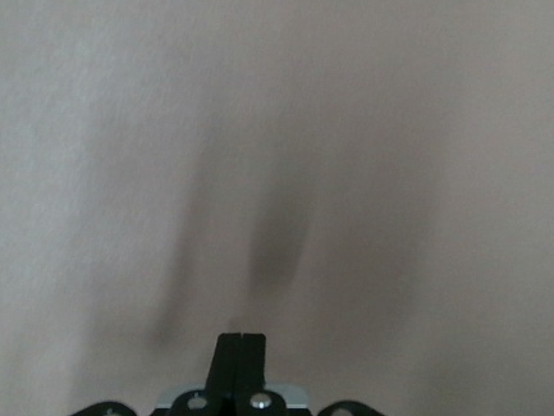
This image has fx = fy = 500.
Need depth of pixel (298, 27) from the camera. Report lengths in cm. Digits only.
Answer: 16.2
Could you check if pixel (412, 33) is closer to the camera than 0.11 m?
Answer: No
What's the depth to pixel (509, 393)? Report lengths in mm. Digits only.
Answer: 189
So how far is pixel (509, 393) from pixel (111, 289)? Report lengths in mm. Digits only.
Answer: 148
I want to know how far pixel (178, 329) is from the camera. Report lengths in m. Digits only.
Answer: 0.165
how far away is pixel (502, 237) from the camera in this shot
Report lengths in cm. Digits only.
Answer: 18.3
